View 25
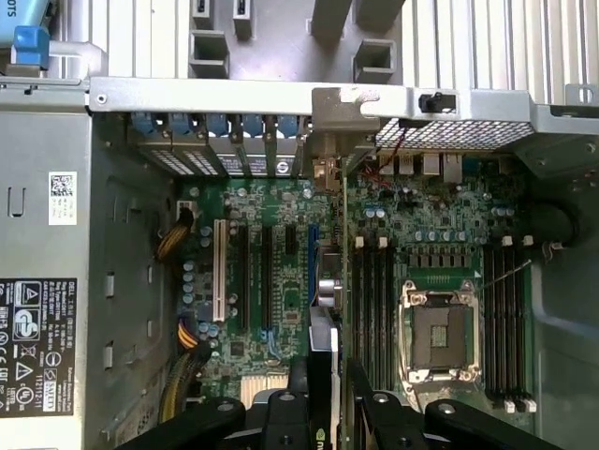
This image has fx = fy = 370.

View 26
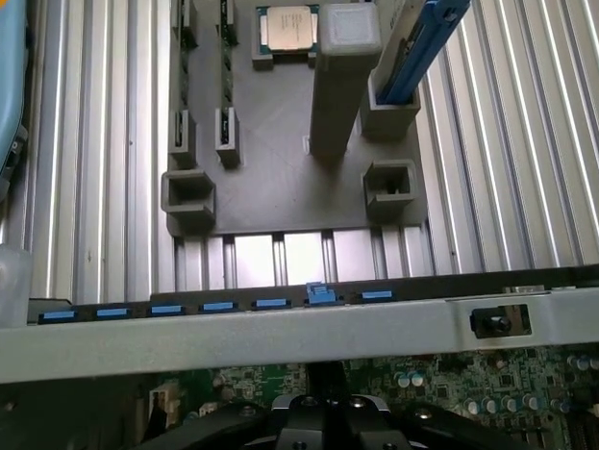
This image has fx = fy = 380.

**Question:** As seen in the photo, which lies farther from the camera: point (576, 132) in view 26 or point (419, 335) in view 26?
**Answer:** point (576, 132) in view 26

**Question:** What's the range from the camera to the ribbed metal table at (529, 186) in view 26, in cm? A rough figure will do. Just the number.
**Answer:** 32

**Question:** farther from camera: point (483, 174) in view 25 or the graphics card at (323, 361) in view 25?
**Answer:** point (483, 174) in view 25

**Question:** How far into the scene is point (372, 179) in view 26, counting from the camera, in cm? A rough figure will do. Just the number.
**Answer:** 29

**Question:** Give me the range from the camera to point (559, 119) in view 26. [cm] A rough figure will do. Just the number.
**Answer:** 33

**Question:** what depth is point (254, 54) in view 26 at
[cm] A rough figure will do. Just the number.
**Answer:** 32

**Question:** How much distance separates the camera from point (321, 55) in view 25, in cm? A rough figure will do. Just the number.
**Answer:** 36

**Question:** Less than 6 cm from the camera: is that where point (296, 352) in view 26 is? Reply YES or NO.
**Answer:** NO

